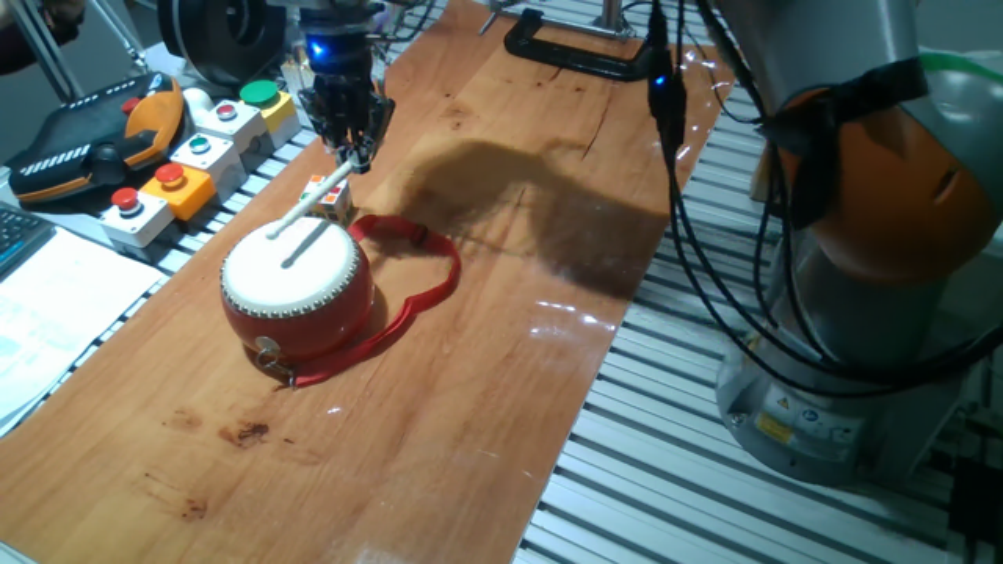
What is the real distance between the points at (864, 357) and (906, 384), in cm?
5.3
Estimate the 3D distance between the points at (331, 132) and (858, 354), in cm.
64.8
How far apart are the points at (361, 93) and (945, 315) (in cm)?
65.7
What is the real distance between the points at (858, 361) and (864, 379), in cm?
2.0
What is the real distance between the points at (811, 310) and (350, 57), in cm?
56.9
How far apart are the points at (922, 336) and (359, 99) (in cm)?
64.8
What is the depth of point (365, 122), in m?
0.90
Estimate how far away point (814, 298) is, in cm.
67.9
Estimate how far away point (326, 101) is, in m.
0.88
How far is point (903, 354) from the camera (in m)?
0.65
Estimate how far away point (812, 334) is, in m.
0.67
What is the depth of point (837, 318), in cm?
66.4
